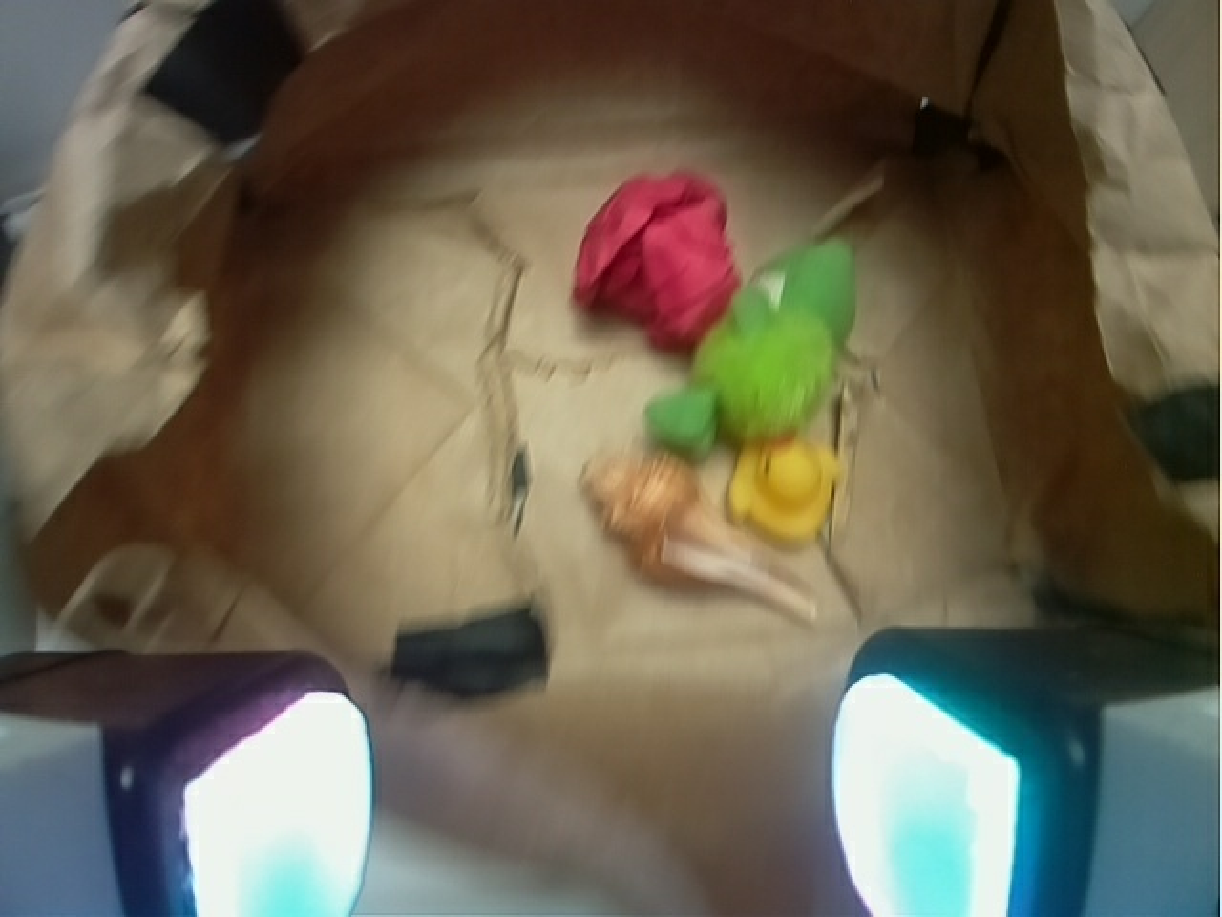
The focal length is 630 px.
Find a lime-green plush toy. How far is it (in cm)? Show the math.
Location: (766, 362)
Edges: (692, 458), (852, 258)
Size in pixels = sqrt((852 - 692)^2 + (458 - 258)^2) = 256 px
Physical size: about 7.4 cm
Distance from the camera = focal length * physical size / size in pixels = 630 * 7.4 / 256 = 18.2 cm
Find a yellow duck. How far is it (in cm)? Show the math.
Location: (783, 482)
Edges: (733, 473), (830, 503)
Size in pixels = sqrt((830 - 733)^2 + (503 - 473)^2) = 102 px
Physical size: about 3.1 cm
Distance from the camera = focal length * physical size / size in pixels = 630 * 3.1 / 102 = 19.1 cm
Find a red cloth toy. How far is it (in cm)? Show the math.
Location: (655, 258)
Edges: (594, 219), (735, 291)
Size in pixels = sqrt((735 - 594)^2 + (291 - 219)^2) = 158 px
Physical size: about 4.7 cm
Distance from the camera = focal length * physical size / size in pixels = 630 * 4.7 / 158 = 18.7 cm
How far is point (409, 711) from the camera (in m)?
0.197
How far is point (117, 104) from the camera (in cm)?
11.9
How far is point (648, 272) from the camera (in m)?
0.184
